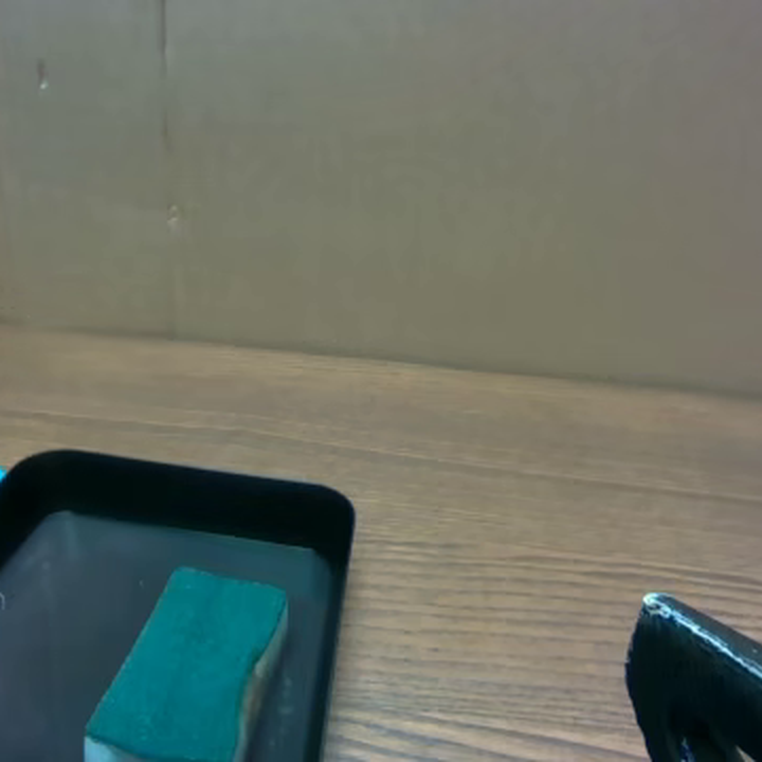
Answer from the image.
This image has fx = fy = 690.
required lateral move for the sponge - Left.
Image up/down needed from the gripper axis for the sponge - Down.
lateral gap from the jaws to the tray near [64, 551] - 12.8 centimetres left.
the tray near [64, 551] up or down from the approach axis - Down.
